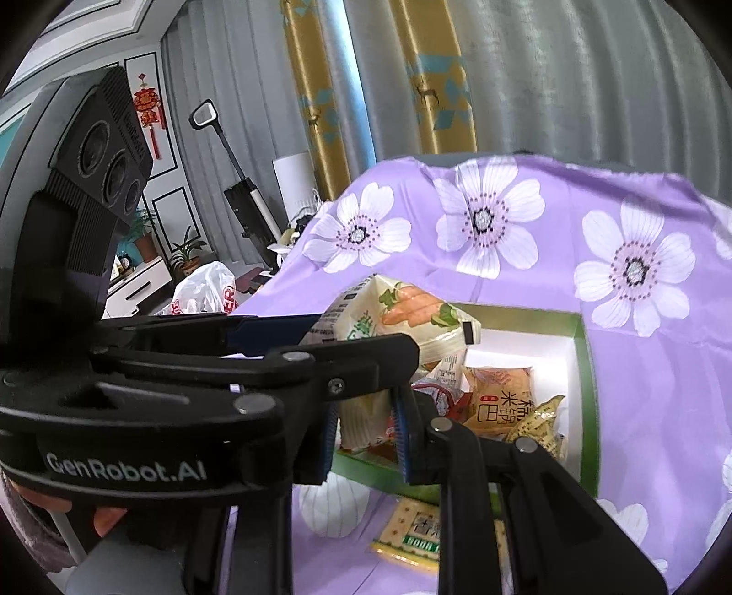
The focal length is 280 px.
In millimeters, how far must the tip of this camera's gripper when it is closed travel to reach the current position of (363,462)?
86

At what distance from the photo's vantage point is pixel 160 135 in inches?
59.94

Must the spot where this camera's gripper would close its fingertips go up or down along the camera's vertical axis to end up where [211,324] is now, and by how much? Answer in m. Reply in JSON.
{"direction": "up", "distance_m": 0.025}

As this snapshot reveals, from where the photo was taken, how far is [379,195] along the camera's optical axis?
59.6 centimetres

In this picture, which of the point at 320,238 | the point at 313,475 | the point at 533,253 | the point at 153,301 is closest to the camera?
the point at 313,475

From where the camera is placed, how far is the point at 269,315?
47.7 cm

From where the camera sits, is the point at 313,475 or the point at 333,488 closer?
the point at 313,475

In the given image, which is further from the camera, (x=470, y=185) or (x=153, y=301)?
(x=153, y=301)

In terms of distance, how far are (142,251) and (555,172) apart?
7.878ft

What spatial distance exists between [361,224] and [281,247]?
0.752ft

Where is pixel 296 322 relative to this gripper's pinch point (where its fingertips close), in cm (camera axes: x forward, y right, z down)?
(0.2, -3.5, -2.5)

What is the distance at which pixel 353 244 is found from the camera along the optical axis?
0.631 meters

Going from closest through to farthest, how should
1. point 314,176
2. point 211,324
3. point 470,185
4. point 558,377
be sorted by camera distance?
1. point 211,324
2. point 558,377
3. point 470,185
4. point 314,176

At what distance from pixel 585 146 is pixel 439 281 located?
2.220ft

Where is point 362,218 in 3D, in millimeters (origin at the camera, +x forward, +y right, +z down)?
(633, -12, -186)

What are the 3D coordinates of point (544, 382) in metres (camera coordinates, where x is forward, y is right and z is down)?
(0.254, 0.194, 0.092)

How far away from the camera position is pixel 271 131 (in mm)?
1171

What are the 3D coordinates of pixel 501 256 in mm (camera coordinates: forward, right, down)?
(465, 243, -78)

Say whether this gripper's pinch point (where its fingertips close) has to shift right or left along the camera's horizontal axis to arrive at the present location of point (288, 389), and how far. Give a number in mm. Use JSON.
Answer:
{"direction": "left", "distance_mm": 19}

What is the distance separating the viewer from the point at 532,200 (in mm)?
399

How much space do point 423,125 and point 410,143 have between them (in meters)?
0.110

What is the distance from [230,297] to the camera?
30.43 inches

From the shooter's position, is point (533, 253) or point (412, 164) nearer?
point (533, 253)

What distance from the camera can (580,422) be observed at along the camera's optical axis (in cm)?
17.2

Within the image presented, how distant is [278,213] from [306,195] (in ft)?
1.389

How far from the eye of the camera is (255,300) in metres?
0.532

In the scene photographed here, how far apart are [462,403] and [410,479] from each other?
7.92 inches
